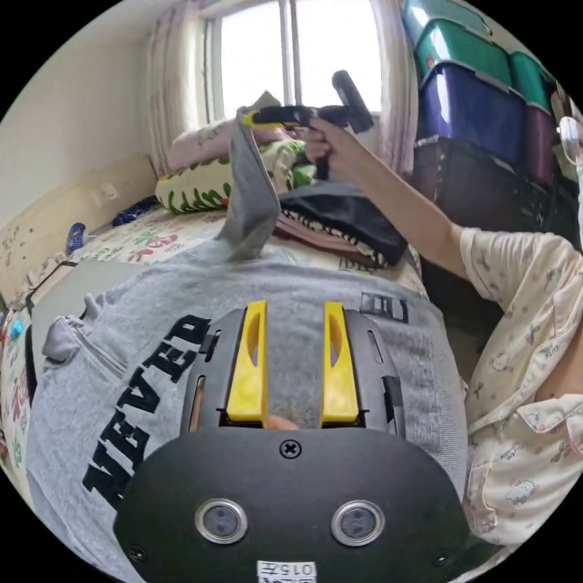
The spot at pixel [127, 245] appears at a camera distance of 1.003 metres.
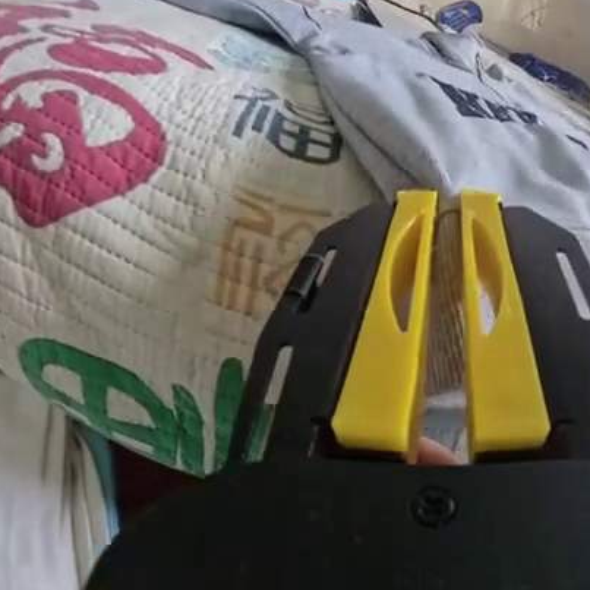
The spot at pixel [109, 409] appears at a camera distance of 0.328 metres.
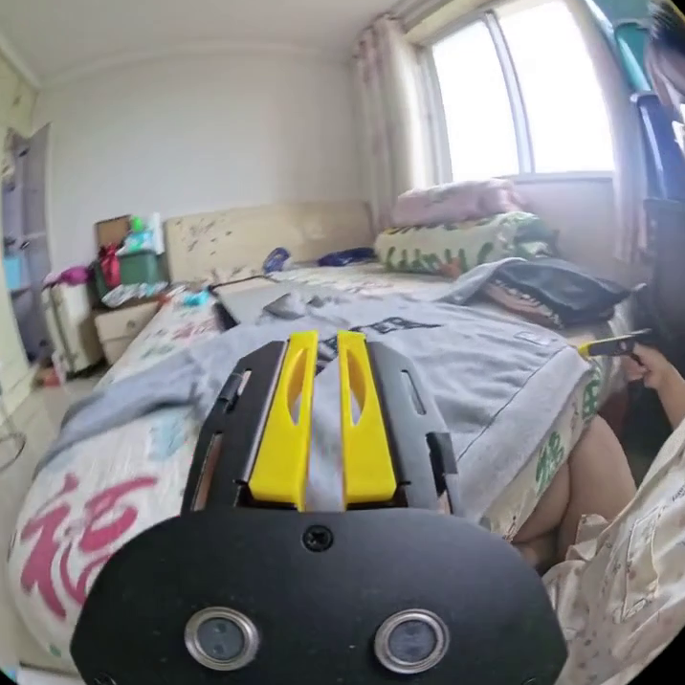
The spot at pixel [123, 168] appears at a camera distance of 2.125 metres.
